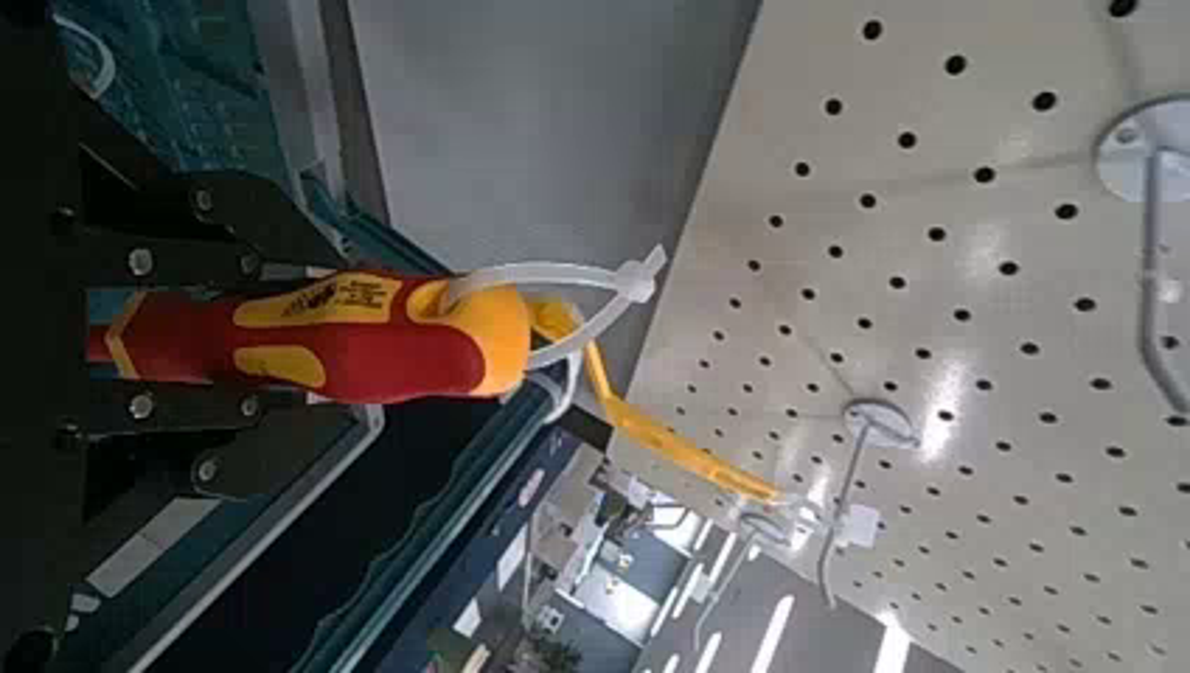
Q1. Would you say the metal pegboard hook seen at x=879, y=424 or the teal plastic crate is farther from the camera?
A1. I'd go with the metal pegboard hook.

